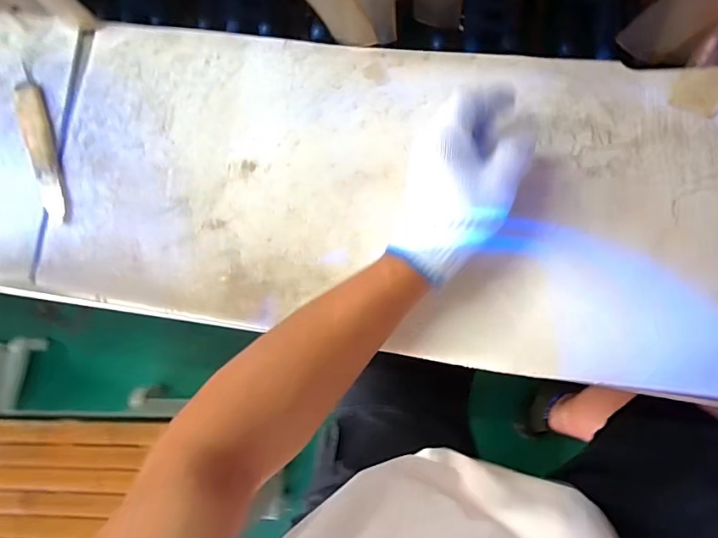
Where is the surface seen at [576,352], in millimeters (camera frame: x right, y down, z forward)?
(195, 76, 413)

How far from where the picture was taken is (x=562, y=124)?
43.0 cm

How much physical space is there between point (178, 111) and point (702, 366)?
1.878 ft

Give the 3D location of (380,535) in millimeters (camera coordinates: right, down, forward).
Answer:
(16, 180, 330)

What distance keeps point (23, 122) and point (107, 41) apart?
127 mm

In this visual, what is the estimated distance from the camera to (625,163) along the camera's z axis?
1.362 ft

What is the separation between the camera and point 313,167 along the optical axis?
0.49 m

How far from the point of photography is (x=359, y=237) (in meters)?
0.47

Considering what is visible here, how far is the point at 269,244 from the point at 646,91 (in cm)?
38.9

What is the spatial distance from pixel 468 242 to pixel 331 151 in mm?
191

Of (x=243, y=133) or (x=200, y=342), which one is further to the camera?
(x=200, y=342)

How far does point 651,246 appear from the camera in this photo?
40.6 cm

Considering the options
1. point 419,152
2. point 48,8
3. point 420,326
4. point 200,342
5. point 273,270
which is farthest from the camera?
point 200,342

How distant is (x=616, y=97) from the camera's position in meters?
0.42

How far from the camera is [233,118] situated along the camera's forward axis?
0.52 m

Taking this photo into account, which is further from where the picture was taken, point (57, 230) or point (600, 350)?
point (57, 230)

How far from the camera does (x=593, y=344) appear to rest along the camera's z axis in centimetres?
41.2

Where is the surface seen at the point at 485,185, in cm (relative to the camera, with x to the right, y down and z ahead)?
(9.7, -6.3, 35.5)

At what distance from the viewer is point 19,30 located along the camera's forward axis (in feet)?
1.94

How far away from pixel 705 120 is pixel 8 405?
1603 mm

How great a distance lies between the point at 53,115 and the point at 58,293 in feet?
0.65

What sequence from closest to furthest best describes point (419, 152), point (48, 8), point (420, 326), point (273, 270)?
1. point (419, 152)
2. point (420, 326)
3. point (273, 270)
4. point (48, 8)
